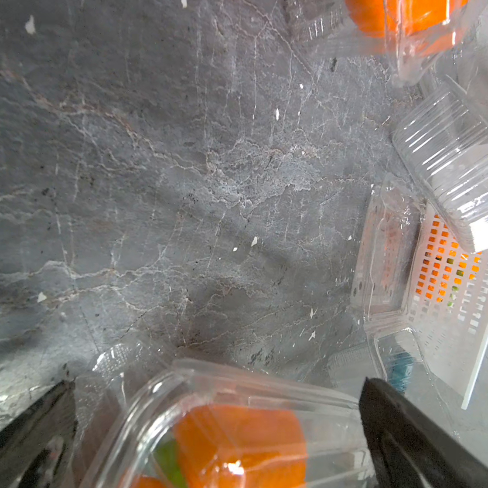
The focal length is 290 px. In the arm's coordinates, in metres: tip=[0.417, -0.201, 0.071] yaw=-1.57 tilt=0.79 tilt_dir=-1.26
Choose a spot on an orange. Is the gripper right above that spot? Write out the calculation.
Orange: at (430, 11)
Where the gripper would land: (138, 332)
Offset right in the picture ≈ 0.105 m
Offset up in the picture ≈ 0.127 m
Picture right, in the arm's axes = (cos(yaw), sin(yaw)) = (cos(-1.57), sin(-1.57)) = (0.001, -1.000)
Picture up, in the arm's axes = (-sin(yaw), cos(yaw)) = (1.000, 0.001)
Move = offset right × picture right + offset up × picture up = 0.105 × (0.001, -1.000) + 0.127 × (1.000, 0.001) = (0.127, -0.105) m
New position = tip + move = (0.417, -0.201) + (0.127, -0.105) = (0.544, -0.306) m
Distance to move = √(0.127² + (-0.105)²) = 0.165 m
Lined up (within 0.02 m)? 0.165 ≥ 0.02, so no
